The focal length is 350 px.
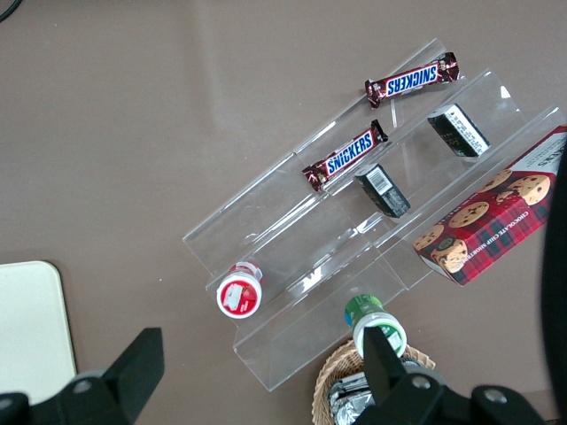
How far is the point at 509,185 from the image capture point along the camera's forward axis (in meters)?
0.40

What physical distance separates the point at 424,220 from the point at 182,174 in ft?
1.30

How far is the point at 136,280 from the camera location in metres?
0.60

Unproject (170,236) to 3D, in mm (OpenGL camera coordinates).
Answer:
(-198, -45, -589)

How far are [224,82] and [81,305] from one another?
442 mm

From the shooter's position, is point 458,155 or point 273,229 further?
point 273,229

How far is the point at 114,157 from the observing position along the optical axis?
57.4 cm

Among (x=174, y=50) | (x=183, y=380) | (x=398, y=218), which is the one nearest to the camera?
(x=398, y=218)

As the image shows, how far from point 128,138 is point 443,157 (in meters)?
0.52

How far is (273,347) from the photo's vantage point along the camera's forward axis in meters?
0.51

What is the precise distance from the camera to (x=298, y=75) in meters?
0.57

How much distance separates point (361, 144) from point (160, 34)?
363 mm

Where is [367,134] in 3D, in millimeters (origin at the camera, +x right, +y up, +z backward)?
(111, 108, -498)

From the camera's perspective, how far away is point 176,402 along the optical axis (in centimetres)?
62.1

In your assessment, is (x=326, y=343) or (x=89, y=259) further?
(x=89, y=259)

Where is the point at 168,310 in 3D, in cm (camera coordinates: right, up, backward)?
(-20.5, -17.1, -60.1)

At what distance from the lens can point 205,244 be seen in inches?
23.19

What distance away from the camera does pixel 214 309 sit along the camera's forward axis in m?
0.61

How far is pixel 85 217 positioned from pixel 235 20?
40.1cm

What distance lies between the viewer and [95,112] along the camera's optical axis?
567 millimetres

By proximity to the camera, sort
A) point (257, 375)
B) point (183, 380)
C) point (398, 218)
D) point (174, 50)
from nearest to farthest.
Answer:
point (398, 218)
point (257, 375)
point (174, 50)
point (183, 380)

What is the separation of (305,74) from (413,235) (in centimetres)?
30.5

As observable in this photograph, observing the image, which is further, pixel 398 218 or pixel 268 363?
pixel 268 363
